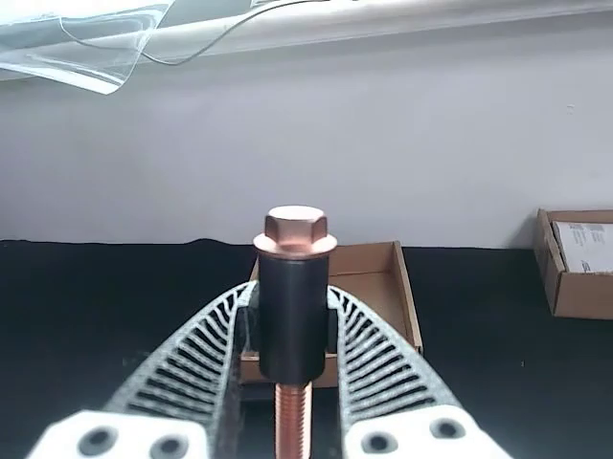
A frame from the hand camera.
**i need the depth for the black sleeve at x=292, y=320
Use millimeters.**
122 millimeters

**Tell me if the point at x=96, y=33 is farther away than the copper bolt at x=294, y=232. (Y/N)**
Y

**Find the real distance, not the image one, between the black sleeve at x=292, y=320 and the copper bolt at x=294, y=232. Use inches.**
1.0 inches

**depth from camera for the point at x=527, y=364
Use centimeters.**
36.0 centimeters

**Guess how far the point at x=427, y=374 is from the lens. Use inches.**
3.6 inches

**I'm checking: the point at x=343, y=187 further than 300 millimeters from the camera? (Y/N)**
Y

